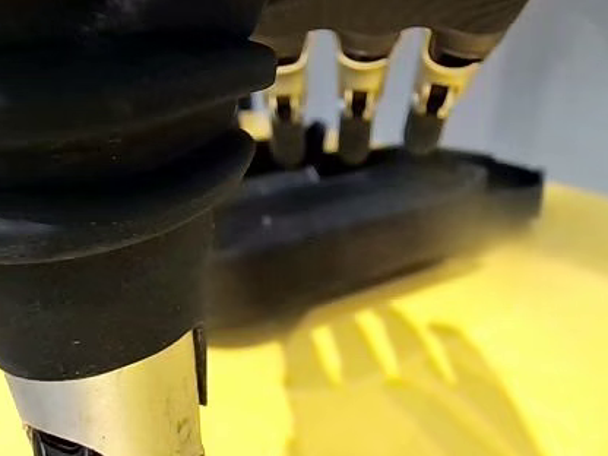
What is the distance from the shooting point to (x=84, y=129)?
48 mm

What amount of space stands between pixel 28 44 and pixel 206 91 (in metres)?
0.020

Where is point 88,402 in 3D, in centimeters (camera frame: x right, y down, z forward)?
(-3.2, 2.6, 6.7)

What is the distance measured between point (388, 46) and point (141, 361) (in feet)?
0.346

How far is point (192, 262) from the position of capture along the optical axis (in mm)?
68

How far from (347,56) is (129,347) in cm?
10.9

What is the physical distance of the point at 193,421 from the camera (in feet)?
0.270

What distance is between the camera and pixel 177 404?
0.077 meters

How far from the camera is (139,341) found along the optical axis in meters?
0.067

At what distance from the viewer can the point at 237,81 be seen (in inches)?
2.33

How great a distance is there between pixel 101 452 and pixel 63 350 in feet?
0.066

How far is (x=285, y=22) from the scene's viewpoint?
90mm

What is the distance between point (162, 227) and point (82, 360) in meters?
0.024

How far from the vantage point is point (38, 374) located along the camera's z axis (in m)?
0.063

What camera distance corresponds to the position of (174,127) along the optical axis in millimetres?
58

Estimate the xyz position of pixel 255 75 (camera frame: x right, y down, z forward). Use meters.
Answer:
(-0.007, -0.022, 0.062)

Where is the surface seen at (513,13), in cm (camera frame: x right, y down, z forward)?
(4.3, -4.4, 9.0)

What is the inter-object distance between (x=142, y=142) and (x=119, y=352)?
3.2cm
